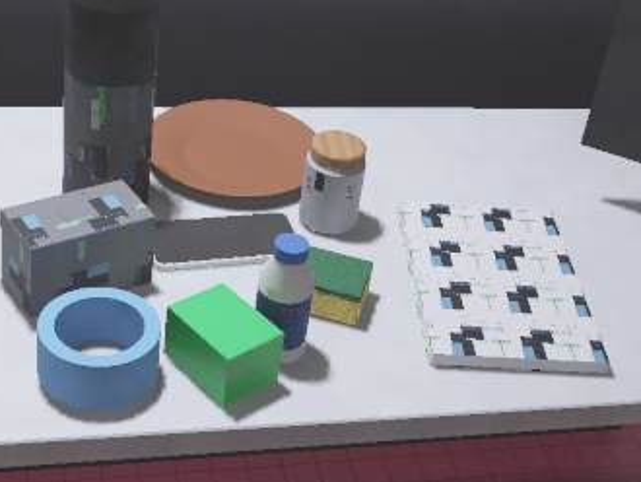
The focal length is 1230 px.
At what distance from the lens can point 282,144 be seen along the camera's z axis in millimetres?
1401

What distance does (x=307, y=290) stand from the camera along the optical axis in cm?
107.0

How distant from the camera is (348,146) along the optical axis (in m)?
1.24

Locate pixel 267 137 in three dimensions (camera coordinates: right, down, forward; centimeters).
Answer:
(-6.1, -11.9, 141.2)

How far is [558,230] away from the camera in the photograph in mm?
1313

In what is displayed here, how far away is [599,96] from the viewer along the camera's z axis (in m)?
1.32

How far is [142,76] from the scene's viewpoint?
117.0 cm

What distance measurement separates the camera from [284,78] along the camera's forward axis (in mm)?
1684

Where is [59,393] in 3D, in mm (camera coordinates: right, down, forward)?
(-217, 126, 1031)

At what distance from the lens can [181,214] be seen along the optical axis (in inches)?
50.18

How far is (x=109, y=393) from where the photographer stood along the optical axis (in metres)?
1.02
